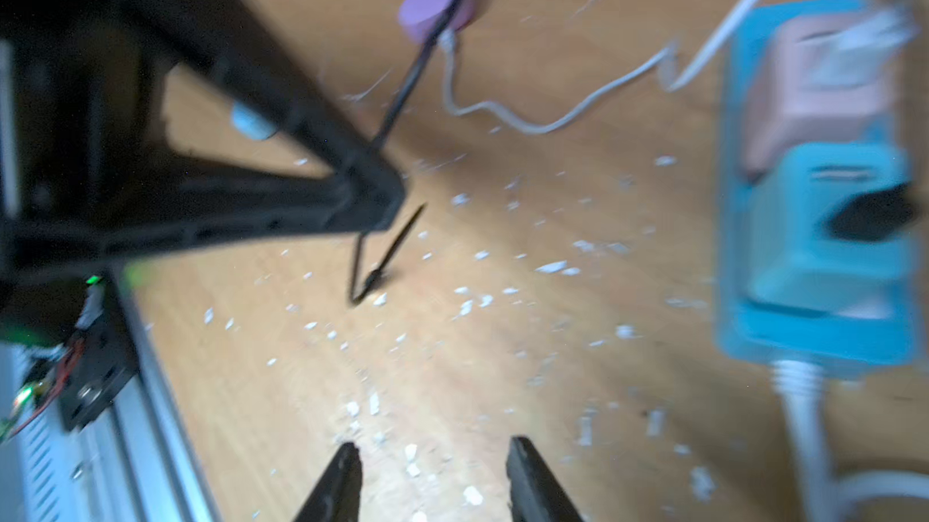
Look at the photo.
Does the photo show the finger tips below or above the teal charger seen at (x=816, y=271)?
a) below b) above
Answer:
a
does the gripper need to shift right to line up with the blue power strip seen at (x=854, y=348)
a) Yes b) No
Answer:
a
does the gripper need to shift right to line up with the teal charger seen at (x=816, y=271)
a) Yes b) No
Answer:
a
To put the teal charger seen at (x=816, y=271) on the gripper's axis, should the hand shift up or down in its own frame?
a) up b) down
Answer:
a
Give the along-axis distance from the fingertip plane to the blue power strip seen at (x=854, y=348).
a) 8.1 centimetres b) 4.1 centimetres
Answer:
b
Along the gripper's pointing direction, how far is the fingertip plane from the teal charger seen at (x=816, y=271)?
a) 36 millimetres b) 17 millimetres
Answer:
a
